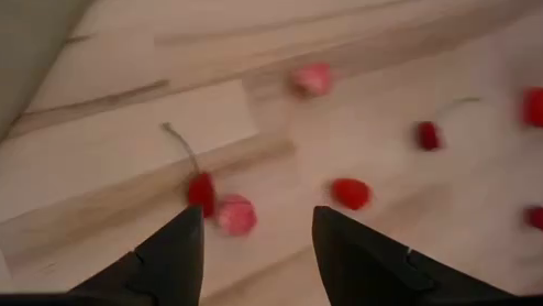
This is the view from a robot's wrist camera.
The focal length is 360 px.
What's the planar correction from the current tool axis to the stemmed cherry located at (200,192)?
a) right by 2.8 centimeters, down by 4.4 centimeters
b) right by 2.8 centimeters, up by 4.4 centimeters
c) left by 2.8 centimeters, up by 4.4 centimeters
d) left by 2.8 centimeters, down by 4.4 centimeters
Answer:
d
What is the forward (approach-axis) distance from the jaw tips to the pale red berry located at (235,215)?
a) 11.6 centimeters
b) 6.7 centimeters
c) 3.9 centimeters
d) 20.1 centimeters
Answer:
a
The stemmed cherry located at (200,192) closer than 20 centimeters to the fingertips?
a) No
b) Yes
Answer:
b
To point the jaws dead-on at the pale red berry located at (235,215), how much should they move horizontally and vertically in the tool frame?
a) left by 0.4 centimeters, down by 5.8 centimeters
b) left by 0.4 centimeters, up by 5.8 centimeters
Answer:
a
